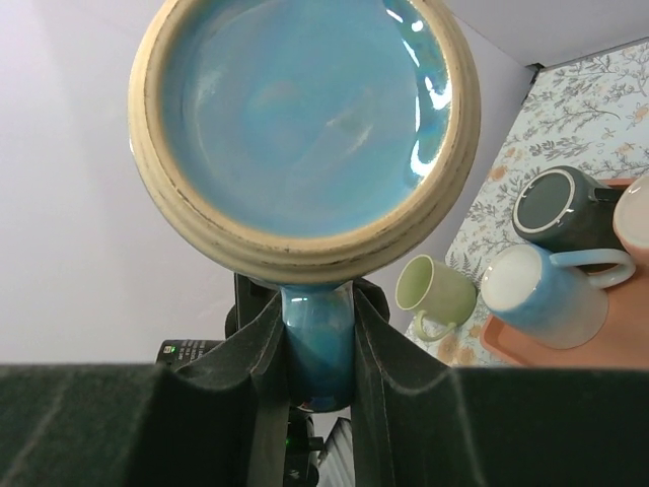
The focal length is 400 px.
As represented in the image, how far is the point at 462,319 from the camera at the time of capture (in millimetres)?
578

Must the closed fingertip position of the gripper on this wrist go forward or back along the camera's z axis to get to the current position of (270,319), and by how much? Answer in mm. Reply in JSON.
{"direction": "back", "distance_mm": 38}

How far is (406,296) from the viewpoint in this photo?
0.60m

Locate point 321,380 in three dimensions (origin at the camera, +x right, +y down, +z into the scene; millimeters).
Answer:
(-1, 36, 107)

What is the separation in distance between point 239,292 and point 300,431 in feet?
0.48

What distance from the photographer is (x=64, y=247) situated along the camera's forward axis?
1.968ft

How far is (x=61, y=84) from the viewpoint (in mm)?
559

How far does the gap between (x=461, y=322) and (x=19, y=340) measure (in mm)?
675

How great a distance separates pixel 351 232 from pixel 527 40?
0.73 meters

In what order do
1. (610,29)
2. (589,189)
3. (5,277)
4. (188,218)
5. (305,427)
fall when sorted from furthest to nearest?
1. (5,277)
2. (610,29)
3. (589,189)
4. (305,427)
5. (188,218)

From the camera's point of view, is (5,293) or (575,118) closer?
(575,118)

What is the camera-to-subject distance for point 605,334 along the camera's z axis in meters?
0.38

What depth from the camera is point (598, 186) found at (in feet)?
1.22

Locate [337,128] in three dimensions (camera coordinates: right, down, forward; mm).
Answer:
(3, -28, 92)

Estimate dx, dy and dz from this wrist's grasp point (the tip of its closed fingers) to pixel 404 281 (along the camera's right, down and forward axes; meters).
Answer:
(0.124, 0.033, 0.467)

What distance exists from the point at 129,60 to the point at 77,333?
425 mm

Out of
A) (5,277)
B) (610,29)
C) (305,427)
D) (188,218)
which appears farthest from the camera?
(5,277)

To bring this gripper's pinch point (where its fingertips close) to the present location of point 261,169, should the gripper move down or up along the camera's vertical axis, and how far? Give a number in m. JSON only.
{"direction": "up", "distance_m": 0.037}

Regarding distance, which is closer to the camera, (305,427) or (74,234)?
(305,427)

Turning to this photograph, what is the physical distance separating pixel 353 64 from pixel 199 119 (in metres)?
0.04

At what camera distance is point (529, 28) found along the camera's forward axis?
621 mm

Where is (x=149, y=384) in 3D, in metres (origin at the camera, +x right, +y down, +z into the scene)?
(-0.016, 0.013, 0.037)

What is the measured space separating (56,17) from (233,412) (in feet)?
2.27

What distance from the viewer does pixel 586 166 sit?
0.50 m

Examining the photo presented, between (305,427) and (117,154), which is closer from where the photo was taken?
(305,427)

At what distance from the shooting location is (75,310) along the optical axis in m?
0.62

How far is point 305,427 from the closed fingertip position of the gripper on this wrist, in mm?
200
